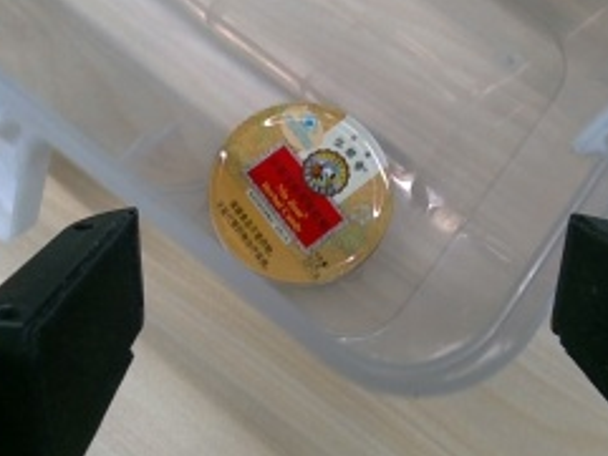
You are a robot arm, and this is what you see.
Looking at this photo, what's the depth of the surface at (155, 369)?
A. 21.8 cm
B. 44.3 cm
A. 21.8 cm
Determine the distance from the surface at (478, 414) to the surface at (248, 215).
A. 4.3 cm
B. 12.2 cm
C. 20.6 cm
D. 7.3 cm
B. 12.2 cm
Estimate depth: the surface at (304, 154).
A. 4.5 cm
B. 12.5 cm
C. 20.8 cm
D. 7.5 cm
C. 20.8 cm
